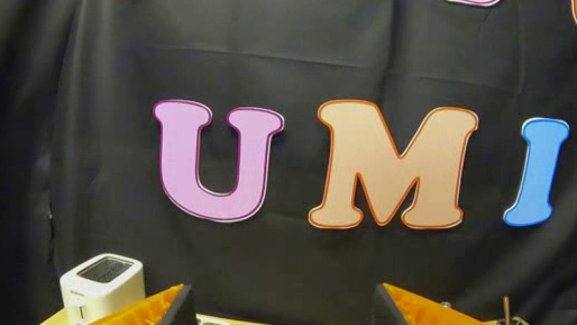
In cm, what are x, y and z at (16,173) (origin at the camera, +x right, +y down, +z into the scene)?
(-66.3, 4.9, 69.4)

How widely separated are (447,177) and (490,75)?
265 millimetres

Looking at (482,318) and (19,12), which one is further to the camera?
(482,318)

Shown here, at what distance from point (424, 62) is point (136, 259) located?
826mm

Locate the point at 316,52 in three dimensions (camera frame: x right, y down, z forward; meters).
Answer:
(0.056, -0.253, 0.696)

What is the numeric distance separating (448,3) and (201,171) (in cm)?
67.6

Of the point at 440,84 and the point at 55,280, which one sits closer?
the point at 440,84

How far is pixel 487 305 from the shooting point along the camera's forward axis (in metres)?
0.732

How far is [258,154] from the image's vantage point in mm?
725

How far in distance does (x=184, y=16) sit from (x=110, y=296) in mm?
683

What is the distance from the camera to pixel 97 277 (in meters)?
0.626

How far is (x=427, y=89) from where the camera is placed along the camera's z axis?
67.8cm

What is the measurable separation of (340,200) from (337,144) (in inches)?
5.11

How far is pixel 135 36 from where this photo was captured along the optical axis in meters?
0.728

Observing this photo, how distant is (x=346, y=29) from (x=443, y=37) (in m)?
0.211

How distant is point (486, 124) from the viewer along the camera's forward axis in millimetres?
676

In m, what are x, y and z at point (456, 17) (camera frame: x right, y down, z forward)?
(0.364, -0.345, 0.651)

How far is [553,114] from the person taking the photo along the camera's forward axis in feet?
2.158

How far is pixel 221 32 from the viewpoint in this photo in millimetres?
710

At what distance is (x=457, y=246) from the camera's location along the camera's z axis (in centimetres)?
71.8

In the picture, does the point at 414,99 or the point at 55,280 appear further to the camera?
the point at 55,280
